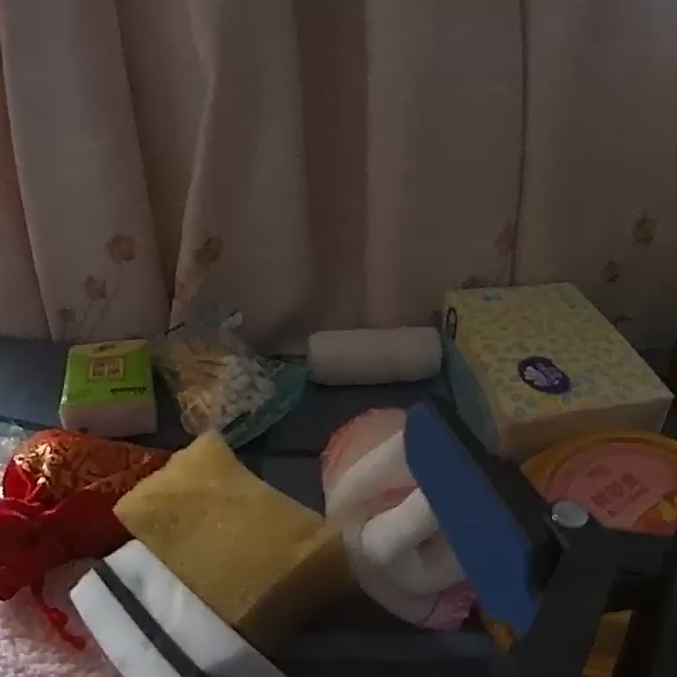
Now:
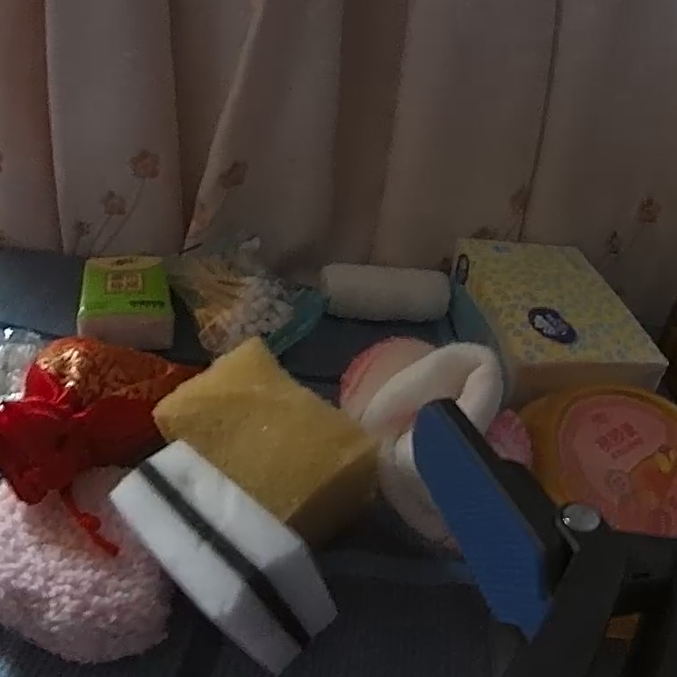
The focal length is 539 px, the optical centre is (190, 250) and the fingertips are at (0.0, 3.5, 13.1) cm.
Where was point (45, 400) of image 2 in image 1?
[15, 499]
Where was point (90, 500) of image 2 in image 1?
[59, 596]
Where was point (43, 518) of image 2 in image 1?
[16, 613]
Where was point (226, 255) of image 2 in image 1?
[205, 335]
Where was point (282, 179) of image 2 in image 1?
[258, 249]
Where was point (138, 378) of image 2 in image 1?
[111, 470]
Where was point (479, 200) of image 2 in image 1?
[466, 245]
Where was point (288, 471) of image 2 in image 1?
[244, 567]
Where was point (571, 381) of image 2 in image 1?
[565, 434]
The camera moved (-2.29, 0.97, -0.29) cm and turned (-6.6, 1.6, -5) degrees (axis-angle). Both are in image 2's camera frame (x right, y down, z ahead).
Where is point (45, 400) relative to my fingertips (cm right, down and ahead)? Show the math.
In image 1: (15, 499)
Lens distortion: too large to triangulate
Depth ≈ 18.9 cm
Right of the camera ≈ -5.4 cm
Down from the camera ≈ 5.5 cm
From the fingertips = (right, down, depth) - fingertips = (-5.4, 5.5, 18.9) - (0.0, 3.5, 13.1) = (-5.4, 2.0, 5.8) cm
Would the fingertips close on that exact spot? no
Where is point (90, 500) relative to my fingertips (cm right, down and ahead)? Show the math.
In image 1: (59, 596)
Lens distortion: too large to triangulate
Depth ≈ 15.5 cm
Right of the camera ≈ -3.2 cm
Down from the camera ≈ 7.9 cm
From the fingertips = (right, down, depth) - fingertips = (-3.2, 7.9, 15.5) - (0.0, 3.5, 13.1) = (-3.2, 4.4, 2.4) cm
Would the fingertips close on that exact spot? no
